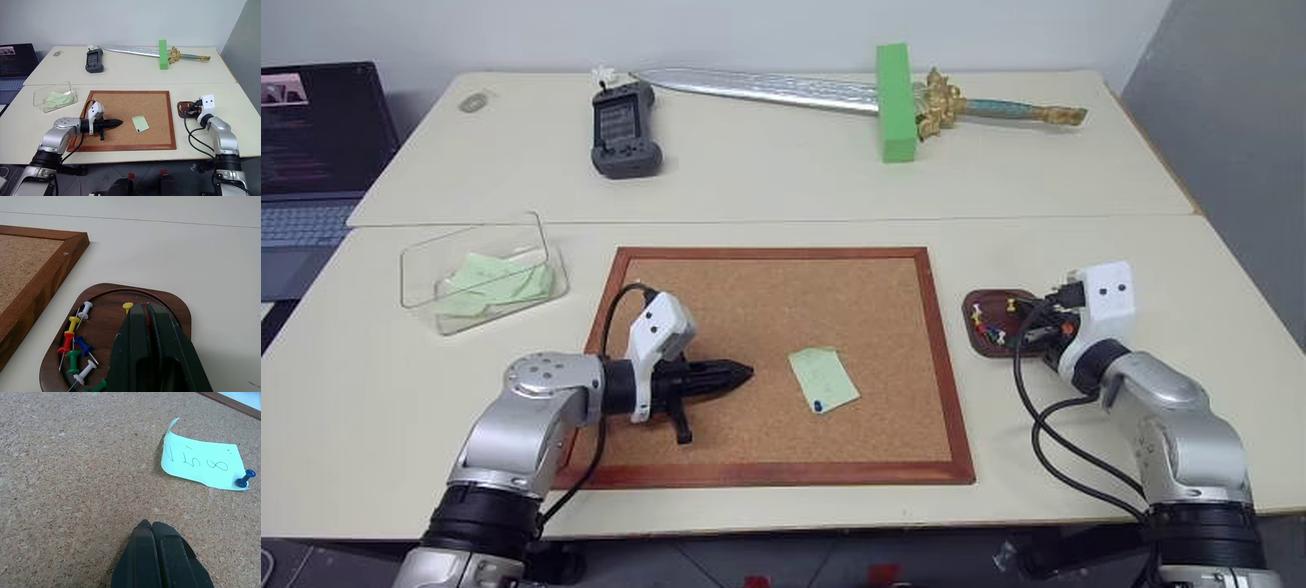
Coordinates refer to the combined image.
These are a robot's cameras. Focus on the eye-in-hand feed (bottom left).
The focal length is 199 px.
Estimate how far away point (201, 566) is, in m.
0.068
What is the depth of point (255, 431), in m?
0.201
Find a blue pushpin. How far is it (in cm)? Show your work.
Location: (246, 480)
Edges: (238, 486), (253, 470)
Size in the image = √((253 - 238)² + (486 - 470)²) = 22 px
Actual size ≈ 1.4 cm
Distance = focal length × actual size / size in the image = 199 × 1.4 / 22 = 12.7 cm
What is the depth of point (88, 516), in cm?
10.6
